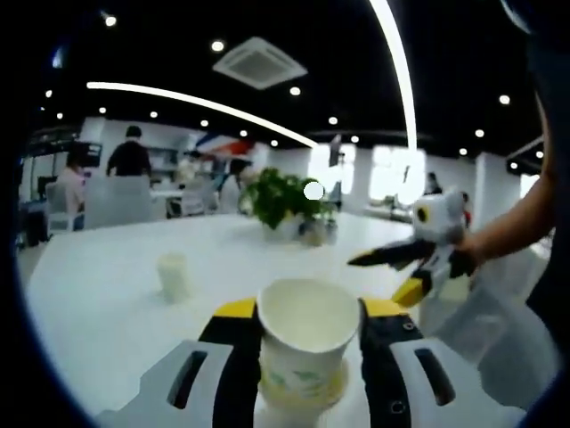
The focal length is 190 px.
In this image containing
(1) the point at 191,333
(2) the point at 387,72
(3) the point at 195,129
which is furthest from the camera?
(3) the point at 195,129

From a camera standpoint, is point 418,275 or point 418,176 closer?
point 418,275

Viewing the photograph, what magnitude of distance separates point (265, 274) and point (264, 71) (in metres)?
2.514

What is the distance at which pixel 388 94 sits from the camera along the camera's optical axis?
2652 mm

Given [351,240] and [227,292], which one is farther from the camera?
[351,240]

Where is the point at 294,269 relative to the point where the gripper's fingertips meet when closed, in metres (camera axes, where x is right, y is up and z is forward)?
(-0.027, -0.094, 0.412)

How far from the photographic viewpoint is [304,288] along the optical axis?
129 millimetres

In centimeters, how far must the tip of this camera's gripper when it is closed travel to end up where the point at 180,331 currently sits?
25.5

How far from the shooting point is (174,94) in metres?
2.241

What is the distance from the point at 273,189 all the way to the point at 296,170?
5928 millimetres

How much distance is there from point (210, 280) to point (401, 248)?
0.417 meters

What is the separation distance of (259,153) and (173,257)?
676.1 cm

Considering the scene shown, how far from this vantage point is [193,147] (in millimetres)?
4431

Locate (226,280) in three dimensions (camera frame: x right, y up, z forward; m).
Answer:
(-0.190, -0.148, 0.420)

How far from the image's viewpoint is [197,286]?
0.362 metres

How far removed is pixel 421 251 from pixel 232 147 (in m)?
6.297

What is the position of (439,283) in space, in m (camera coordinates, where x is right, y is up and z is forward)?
(0.159, -0.076, 0.173)

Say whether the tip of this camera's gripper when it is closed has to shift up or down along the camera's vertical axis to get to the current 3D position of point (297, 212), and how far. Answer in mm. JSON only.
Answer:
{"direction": "up", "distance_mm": 79}

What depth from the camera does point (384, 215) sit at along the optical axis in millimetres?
3005

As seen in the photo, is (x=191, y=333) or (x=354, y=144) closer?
(x=191, y=333)

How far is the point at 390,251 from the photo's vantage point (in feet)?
0.948

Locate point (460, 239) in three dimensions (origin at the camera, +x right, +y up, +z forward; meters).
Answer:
(0.233, -0.029, 0.211)

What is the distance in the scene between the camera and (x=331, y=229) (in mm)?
830

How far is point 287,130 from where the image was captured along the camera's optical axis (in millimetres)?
4862

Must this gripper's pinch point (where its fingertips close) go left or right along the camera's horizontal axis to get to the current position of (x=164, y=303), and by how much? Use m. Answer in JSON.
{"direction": "left", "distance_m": 0.272}

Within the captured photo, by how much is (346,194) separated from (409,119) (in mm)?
3121

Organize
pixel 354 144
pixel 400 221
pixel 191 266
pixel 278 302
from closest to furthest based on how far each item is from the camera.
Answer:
pixel 278 302 → pixel 191 266 → pixel 400 221 → pixel 354 144
